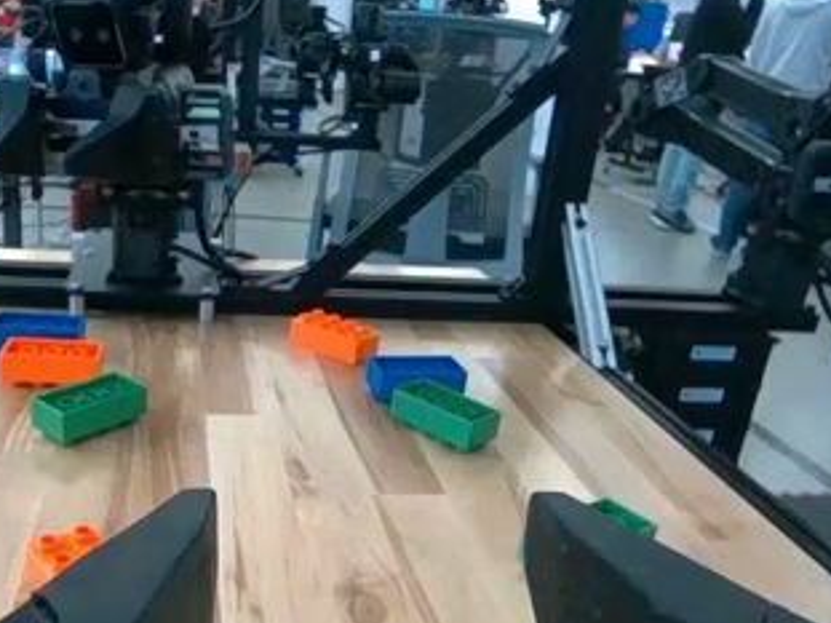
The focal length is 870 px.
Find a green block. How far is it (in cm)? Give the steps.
Location: (452, 418)
Opposite edges: (397, 392), (492, 437)
Size in the image = sqrt((492 - 397)**2 + (437 - 392)**2) = 105 px
Actual size ~ 6.8 cm
Depth = focal length * actual size / size in the image = 870 * 6.8 / 105 = 56.3 cm
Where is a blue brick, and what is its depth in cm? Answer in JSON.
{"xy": [14, 324], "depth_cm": 63.7}
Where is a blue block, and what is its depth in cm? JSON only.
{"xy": [394, 372], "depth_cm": 59.6}
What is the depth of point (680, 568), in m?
0.083
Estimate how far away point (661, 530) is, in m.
0.473
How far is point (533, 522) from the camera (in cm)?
10.5
